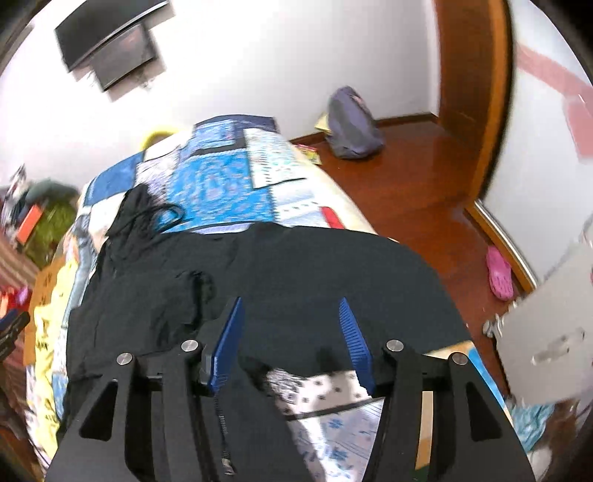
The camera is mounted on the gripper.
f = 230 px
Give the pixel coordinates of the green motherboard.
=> I can't tell, because I don't see any green motherboard.
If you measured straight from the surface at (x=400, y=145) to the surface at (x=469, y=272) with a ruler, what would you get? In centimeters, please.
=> I'd say 98.8 cm.
